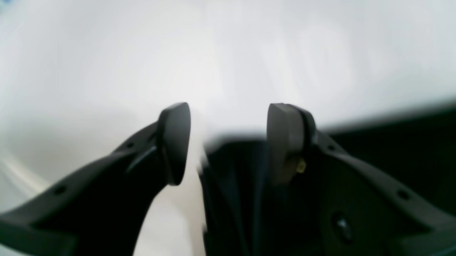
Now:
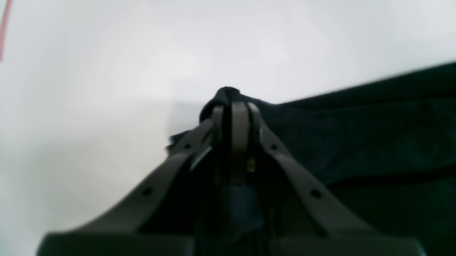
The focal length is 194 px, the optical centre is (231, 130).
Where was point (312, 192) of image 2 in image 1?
on the gripper
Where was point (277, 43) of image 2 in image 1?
out of view
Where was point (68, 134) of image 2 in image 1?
[163, 10]
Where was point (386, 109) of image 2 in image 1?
out of view
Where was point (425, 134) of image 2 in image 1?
out of view
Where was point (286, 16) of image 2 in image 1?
out of view
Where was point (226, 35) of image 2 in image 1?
out of view
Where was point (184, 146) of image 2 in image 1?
on the gripper
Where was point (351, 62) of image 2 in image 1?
out of view
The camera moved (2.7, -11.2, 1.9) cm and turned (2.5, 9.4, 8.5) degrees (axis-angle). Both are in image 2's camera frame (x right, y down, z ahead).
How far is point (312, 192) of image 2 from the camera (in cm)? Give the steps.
In image 1: it moves with the camera, so can't triangulate
Depth ≈ 6.4 cm
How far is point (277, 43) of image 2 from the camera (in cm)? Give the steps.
In image 1: out of view, so can't triangulate
Depth ≈ 17.0 cm
